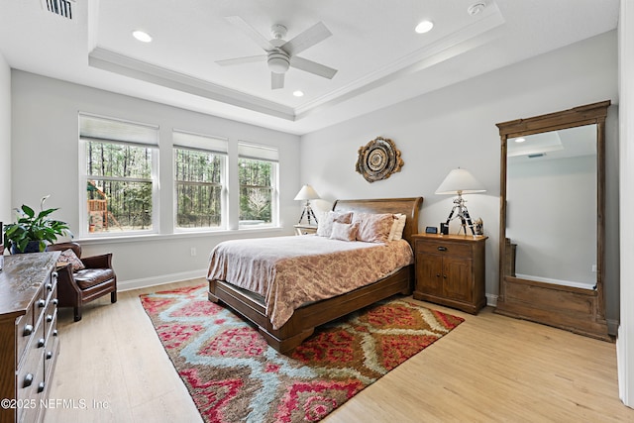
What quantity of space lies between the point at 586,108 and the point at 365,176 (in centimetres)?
271

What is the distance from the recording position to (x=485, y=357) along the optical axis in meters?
2.21

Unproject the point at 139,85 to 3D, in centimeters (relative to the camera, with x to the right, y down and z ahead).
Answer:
(-223, -158, 361)

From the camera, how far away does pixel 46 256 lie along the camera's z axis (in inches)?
83.9

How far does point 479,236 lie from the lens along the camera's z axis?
3275 mm

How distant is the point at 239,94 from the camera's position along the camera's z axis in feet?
14.1

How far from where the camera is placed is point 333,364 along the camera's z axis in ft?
6.92

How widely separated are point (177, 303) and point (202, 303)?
11.5 inches

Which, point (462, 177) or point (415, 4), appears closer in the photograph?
point (415, 4)

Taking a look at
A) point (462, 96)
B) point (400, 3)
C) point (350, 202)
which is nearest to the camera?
point (400, 3)

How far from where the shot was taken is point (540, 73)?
9.84 ft

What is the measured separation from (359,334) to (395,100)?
3229mm

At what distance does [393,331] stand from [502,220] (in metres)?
1.72

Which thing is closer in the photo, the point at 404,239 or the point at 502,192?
the point at 502,192

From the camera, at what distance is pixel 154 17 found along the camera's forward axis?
102 inches

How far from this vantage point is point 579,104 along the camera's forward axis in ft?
9.09

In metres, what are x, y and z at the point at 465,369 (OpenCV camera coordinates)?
(1.06, 1.12, 2.06)

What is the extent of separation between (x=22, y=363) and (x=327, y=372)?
1599 mm

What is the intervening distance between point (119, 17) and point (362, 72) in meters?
2.59

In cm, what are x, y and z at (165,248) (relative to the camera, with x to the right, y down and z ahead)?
(-226, 55, 431)

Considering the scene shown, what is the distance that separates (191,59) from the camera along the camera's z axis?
3334 millimetres

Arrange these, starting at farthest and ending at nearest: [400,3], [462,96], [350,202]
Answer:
1. [350,202]
2. [462,96]
3. [400,3]

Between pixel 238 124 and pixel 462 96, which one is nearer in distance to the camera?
pixel 462 96
